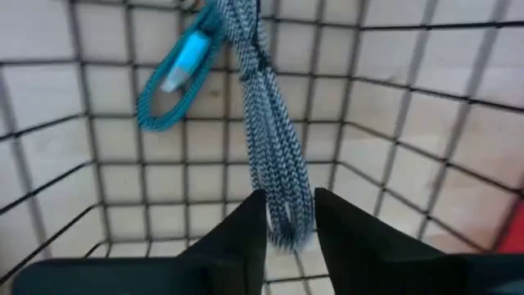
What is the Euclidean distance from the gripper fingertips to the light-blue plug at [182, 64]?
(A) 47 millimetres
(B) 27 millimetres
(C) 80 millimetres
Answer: C
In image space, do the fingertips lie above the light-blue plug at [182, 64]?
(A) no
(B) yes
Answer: A
